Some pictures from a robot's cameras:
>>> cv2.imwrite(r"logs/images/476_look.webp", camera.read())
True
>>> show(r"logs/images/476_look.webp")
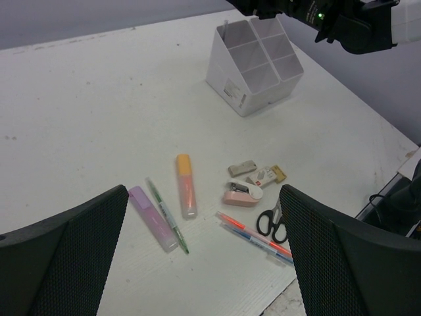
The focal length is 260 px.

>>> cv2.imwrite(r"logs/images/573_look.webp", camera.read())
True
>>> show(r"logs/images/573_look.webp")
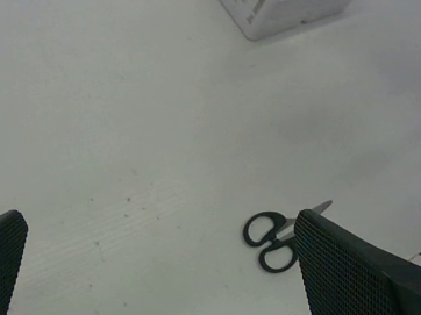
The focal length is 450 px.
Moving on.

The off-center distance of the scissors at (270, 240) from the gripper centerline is 9.7 cm right.
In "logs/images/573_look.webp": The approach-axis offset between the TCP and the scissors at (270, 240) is 15.8 cm.
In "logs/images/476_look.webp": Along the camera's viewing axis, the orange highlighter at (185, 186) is 43.9 cm out.
